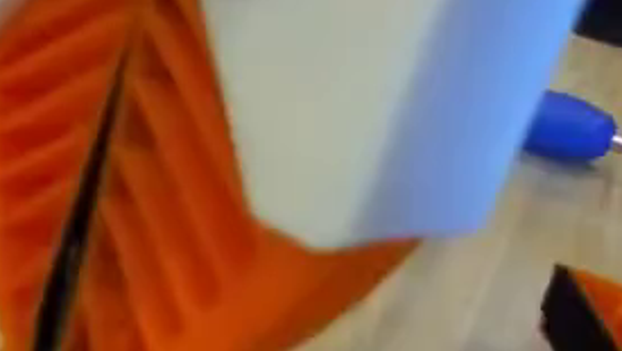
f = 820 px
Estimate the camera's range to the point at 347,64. 9.4 cm.
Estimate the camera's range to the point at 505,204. 59.4 cm.
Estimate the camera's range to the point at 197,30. 11.6 cm.
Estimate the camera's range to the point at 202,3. 10.6 cm.
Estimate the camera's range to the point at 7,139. 14.7 cm.
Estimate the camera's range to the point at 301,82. 9.7 cm.
